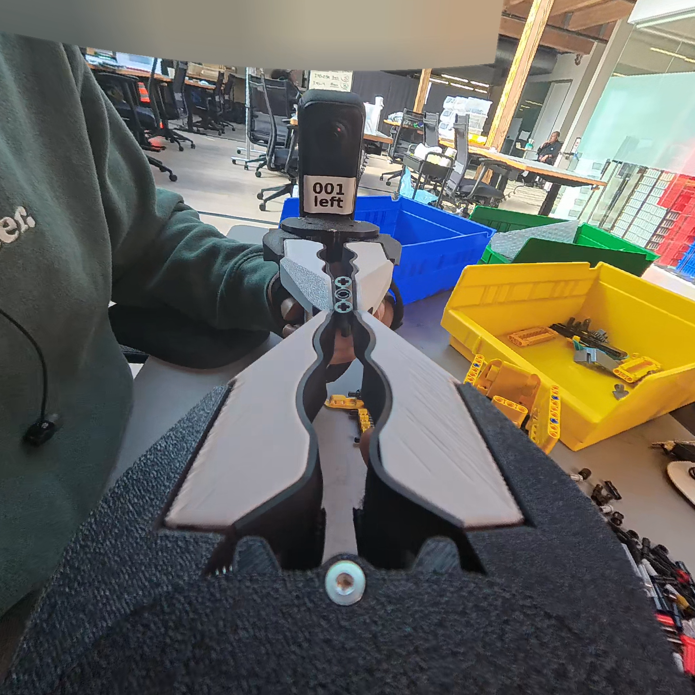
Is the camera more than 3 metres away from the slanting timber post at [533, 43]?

Yep

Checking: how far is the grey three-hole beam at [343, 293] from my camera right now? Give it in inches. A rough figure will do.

6 inches

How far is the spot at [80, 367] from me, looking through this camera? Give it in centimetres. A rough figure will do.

24 centimetres

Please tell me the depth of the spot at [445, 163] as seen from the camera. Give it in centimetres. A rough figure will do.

245 centimetres

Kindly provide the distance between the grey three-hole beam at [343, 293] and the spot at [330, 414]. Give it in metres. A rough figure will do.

0.19 metres

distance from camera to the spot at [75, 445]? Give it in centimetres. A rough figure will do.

23 centimetres

